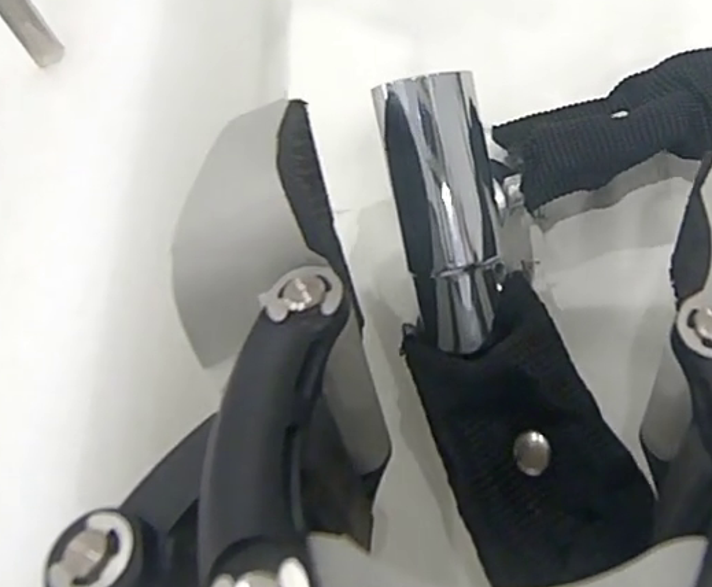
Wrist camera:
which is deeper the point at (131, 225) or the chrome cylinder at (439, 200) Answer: point at (131, 225)
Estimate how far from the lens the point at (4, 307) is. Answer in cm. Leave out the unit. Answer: 14.5
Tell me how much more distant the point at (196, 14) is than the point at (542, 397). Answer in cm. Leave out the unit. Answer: 6.1
